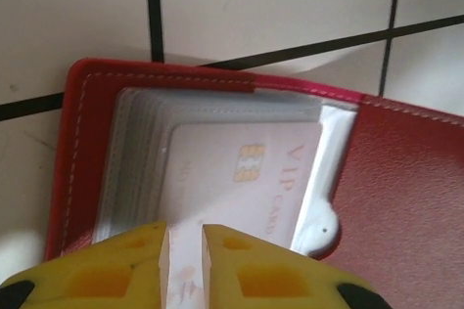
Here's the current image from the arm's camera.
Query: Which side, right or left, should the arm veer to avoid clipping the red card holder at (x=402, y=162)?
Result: left
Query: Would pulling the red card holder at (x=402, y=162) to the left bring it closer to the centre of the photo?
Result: yes
